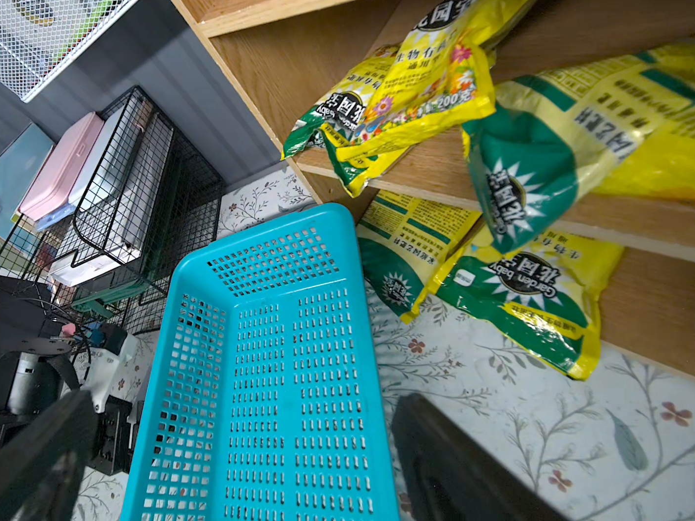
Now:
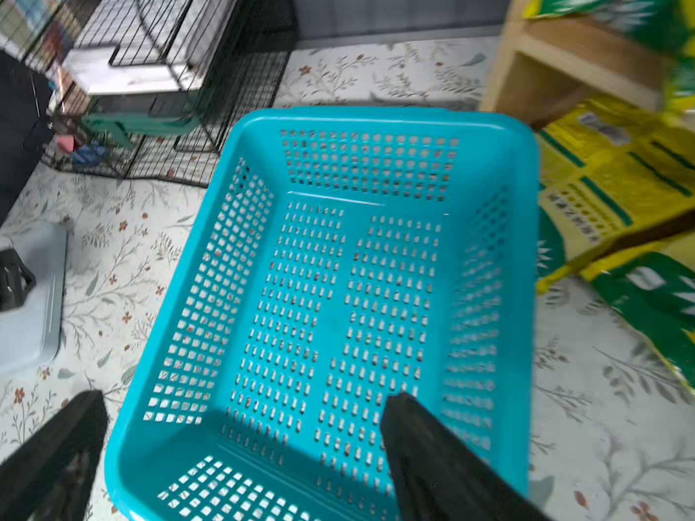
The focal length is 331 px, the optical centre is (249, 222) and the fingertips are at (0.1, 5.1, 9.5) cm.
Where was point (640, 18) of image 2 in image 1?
[324, 146]
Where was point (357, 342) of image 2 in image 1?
[310, 415]
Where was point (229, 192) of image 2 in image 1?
[180, 324]
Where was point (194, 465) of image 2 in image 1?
out of view
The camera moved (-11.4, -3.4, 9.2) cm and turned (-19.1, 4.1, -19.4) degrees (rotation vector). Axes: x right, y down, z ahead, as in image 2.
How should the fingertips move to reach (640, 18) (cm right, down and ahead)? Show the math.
Match in image 1: (324, 146)
Lens distortion: small
With the camera's turn undone = (324, 146) rotated by (19.1, -4.1, 19.4) degrees = (351, 51)
Shift in x = 351 - 640 = -289 px
Pixels from centre = 351 - 249 = 102 px
Depth = (focal length * move right - pixels from centre * move ahead) / shift = (331 * (-11.4) - 102 * 9.2) / (-289) = (-3773.4 - 938.4) / (-289) = -4711.8 / (-289) = 16.3 cm
Right of the camera: about 19.3 cm
Down from the camera: about -9.4 cm
Offset = (right, down, depth) - fingertips = (19.3, -9.4, 16.3) - (0.1, 5.1, 9.5) = (19.2, -14.5, 6.8) cm
Would closing now pinch that exact spot? no
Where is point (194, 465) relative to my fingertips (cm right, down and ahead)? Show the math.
Match in image 1: out of view, so can't triangulate
Depth by eye: about 28.8 cm
Right of the camera: about -4.8 cm
Down from the camera: about 19.7 cm
Offset = (right, down, depth) - fingertips = (-4.8, 19.7, 28.8) - (0.1, 5.1, 9.5) = (-4.9, 14.6, 19.3) cm
Would closing now pinch that exact spot? no
